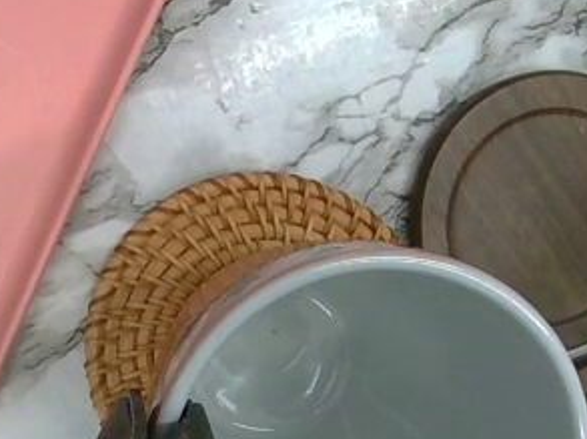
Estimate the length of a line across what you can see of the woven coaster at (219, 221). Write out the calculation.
Actual size ≈ 8.7 cm
Opposite edges: (86, 349), (330, 187)
Apparent size = sqrt((330 - 86)^2 + (349 - 187)^2) = 293 px
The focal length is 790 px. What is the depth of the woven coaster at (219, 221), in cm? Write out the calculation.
Distance = focal length * actual size / apparent size = 790 * 8.7 / 293 = 23.5 cm
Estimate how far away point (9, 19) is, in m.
0.22
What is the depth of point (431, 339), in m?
0.17
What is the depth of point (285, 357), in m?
0.22
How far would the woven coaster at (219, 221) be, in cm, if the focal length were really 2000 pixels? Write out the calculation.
Distance = focal length * actual size / apparent size = 2000 * 8.7 / 293 = 59.4 cm
